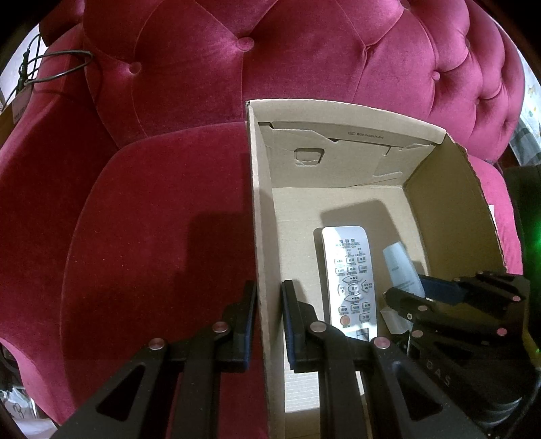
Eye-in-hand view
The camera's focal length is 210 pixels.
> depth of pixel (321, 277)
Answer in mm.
199mm
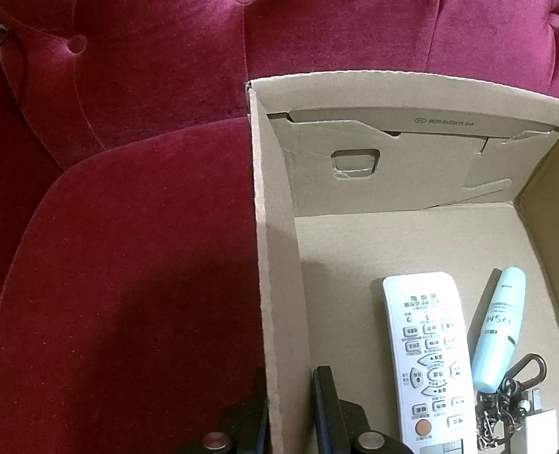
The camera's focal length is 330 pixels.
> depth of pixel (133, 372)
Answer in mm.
191mm
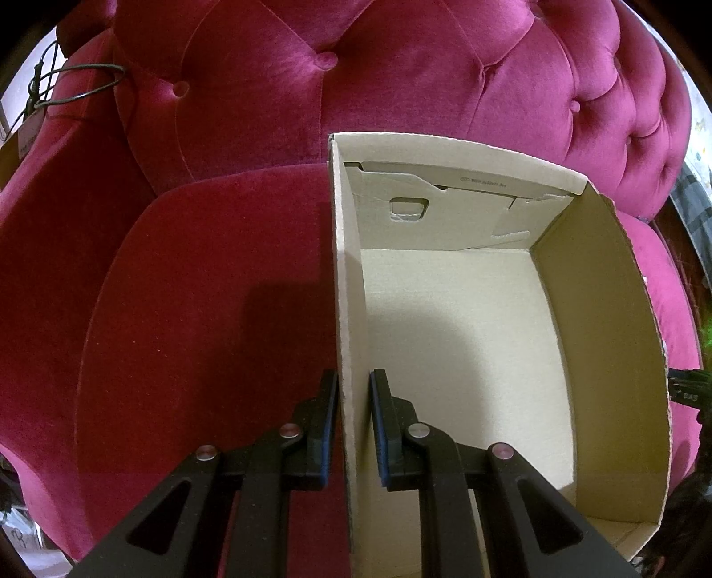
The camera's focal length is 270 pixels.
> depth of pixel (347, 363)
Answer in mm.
90mm
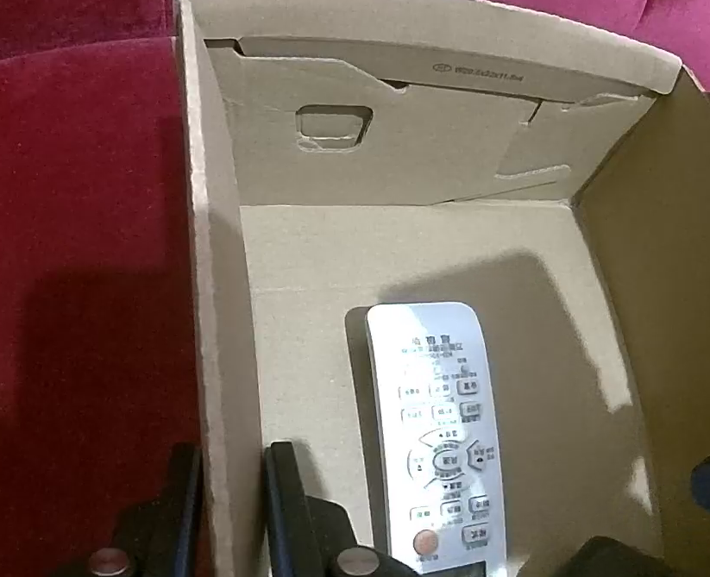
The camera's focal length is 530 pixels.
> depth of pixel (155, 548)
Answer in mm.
74mm
